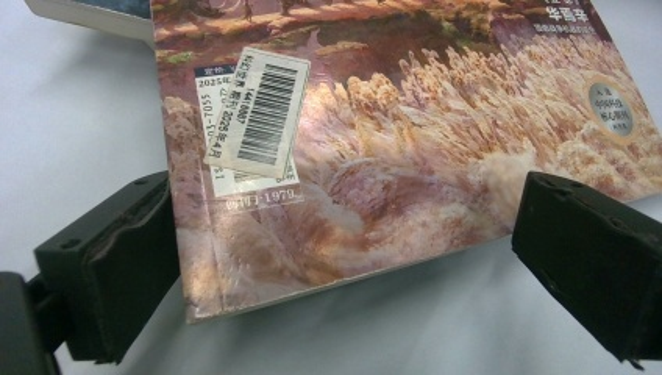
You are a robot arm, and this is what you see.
Operator: I want the one farther from the camera, pixel (386,164) or pixel (642,33).
(a) pixel (642,33)
(b) pixel (386,164)
Robot: a
Operator: Tell me the distance between pixel (266,194) and pixel (387,135).
(a) 0.021 metres
(b) 0.044 metres
Robot: b
Operator: Estimate depth: pixel (567,152).
(a) 0.071 metres
(b) 0.128 metres
Robot: b
